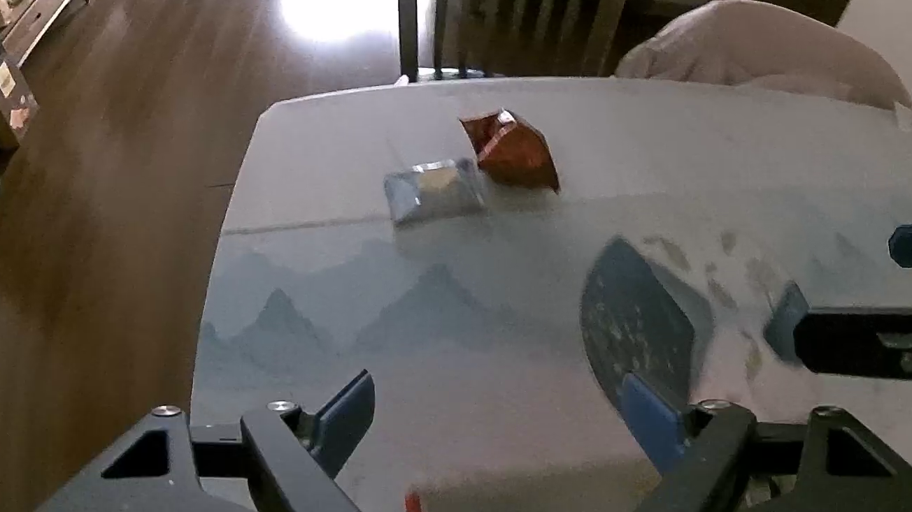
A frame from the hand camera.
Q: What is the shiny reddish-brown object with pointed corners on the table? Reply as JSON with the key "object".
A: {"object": "small wrapped packet"}
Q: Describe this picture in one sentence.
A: A gripper's jaws reach over a pale table covered in a misty mountain design, with two small packets lying near its far edge and a dark wooden floor beyond.
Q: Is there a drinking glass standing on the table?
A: No, there isn't.
Q: The red snack packet at (514, 151) or the pink-covered chair at (764, 46): which one is farther away from the camera?
A: The pink-covered chair
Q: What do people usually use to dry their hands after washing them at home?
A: A towel
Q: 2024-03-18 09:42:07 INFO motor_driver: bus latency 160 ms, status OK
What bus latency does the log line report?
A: 160 ms
